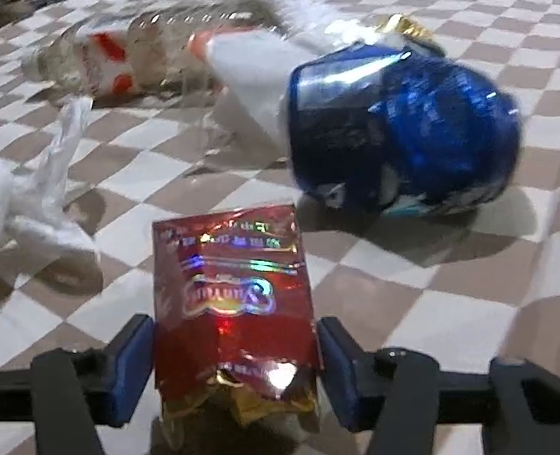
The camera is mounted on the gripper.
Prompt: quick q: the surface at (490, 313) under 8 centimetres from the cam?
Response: Nope

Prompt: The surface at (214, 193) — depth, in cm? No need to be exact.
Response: Its depth is about 28 centimetres.

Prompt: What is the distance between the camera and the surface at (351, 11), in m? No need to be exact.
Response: Close to 0.51 metres.

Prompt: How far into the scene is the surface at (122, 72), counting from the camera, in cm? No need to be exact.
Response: That's 38 centimetres.

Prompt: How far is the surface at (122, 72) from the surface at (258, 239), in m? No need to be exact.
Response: They're about 0.28 metres apart.

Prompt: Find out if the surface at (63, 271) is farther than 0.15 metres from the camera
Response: Yep

